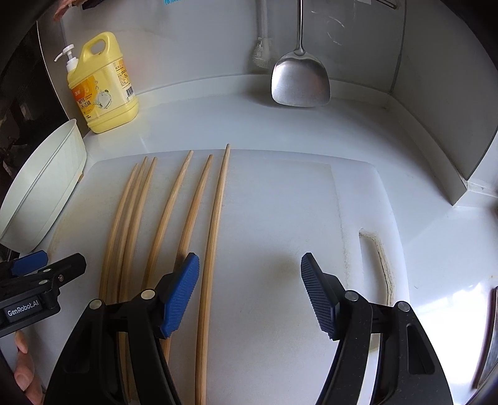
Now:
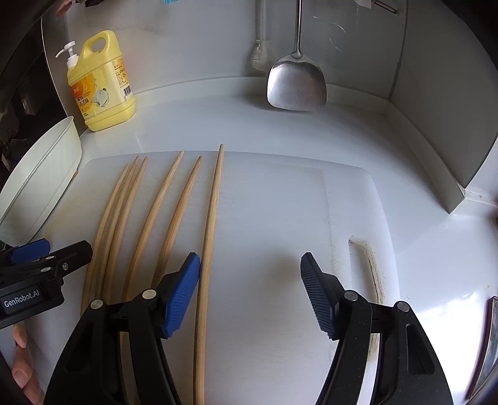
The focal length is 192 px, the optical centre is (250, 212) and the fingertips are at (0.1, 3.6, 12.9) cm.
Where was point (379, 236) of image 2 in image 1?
[387, 228]
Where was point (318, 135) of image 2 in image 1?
[323, 131]
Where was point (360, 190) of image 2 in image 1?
[366, 184]
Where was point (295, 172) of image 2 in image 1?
[304, 167]
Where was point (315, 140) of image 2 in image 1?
[321, 135]
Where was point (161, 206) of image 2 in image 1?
[174, 205]
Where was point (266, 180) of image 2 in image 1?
[275, 177]
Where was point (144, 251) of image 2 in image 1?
[161, 250]
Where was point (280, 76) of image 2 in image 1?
[284, 73]
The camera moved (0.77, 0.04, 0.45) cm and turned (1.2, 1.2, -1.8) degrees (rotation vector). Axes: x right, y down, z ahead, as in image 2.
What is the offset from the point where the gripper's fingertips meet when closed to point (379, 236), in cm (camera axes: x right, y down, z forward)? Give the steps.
In image 1: (387, 228)
Lens distortion: too large to triangulate
Depth by eye ≈ 13.6 cm
Right of the camera ≈ 11.0 cm
Down from the camera ≈ 2.0 cm
From the fingertips = (right, down, depth) − fingertips = (11.0, 2.0, 13.6) − (0.1, 3.6, 12.9) = (10.9, -1.6, 0.7) cm
Between the fingers? no
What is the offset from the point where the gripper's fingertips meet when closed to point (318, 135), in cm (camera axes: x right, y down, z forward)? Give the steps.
In image 1: (323, 131)
Lens distortion: too large to triangulate
Depth by eye ≈ 23.5 cm
Right of the camera ≈ 9.3 cm
Down from the camera ≈ -10.4 cm
From the fingertips = (right, down, depth) − fingertips = (9.3, -10.4, 23.5) − (0.1, 3.6, 12.9) = (9.2, -14.0, 10.6) cm
Between the fingers? no
